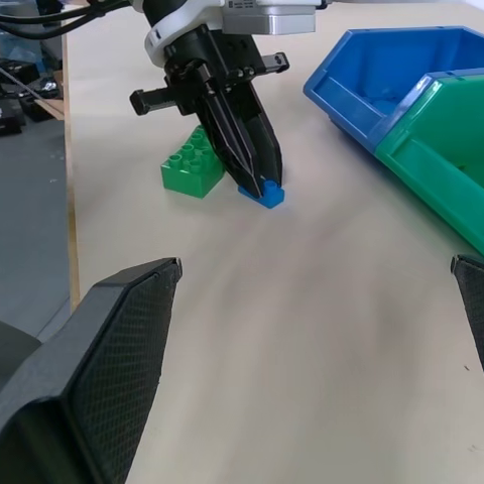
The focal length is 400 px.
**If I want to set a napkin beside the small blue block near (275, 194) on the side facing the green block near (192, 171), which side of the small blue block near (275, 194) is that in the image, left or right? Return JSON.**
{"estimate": "left"}

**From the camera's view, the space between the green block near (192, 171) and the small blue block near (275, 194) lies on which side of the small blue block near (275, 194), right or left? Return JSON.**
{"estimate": "left"}

